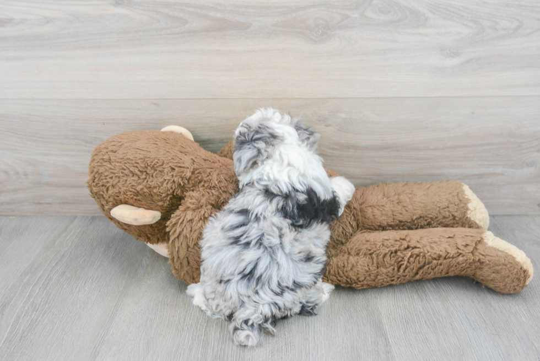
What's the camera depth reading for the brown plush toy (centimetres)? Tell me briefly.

63.9 cm from the camera.

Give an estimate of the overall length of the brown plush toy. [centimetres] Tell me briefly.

55.0 cm.

